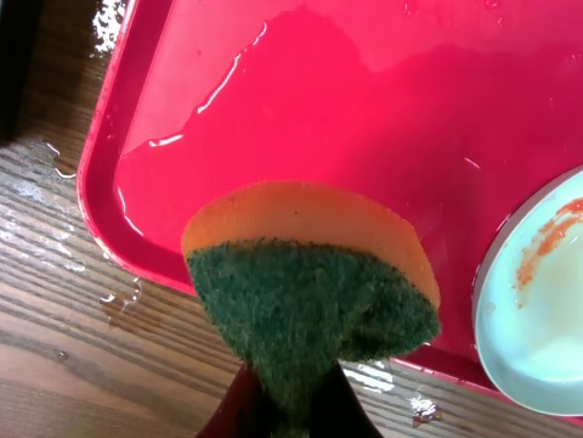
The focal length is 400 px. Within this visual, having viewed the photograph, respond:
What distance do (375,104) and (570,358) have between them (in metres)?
0.230

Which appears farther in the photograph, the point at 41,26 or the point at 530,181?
the point at 530,181

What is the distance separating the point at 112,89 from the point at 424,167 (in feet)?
0.540

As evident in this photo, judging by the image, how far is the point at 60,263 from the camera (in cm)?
22.3

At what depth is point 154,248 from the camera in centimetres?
22.0

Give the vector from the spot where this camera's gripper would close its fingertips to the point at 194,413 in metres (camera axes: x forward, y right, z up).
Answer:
(0.171, -0.065, -0.097)

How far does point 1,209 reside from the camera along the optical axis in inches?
8.27

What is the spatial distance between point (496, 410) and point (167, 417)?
9.39 inches

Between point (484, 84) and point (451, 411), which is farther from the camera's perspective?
point (451, 411)

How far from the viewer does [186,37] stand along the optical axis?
7.42 inches

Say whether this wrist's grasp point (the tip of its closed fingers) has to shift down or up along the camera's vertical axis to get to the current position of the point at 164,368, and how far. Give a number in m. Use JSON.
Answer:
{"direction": "down", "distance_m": 0.061}

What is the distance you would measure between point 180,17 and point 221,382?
0.709 ft

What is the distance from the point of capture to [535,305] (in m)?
0.255

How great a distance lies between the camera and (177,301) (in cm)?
23.7

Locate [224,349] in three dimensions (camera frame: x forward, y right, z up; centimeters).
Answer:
(25.2, -4.3, -8.4)

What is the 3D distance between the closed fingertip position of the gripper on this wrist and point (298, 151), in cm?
13.6

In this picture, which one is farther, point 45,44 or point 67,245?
point 67,245

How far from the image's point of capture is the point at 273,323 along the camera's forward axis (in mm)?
73

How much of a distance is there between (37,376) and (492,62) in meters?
0.324

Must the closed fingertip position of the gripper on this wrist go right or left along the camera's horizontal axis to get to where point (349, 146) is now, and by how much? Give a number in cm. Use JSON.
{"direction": "right", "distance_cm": 3.1}

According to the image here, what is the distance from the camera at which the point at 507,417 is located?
0.294 meters

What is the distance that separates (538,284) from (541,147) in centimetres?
8.8

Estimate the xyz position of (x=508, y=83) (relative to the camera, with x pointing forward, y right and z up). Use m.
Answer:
(0.209, 0.116, 0.073)

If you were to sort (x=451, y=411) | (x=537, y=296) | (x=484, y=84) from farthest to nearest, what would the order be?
1. (x=451, y=411)
2. (x=537, y=296)
3. (x=484, y=84)

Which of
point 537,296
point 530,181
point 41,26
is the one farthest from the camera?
point 537,296

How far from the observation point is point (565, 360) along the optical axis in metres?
0.274

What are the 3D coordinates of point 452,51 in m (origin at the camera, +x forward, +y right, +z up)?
(0.201, 0.083, 0.086)
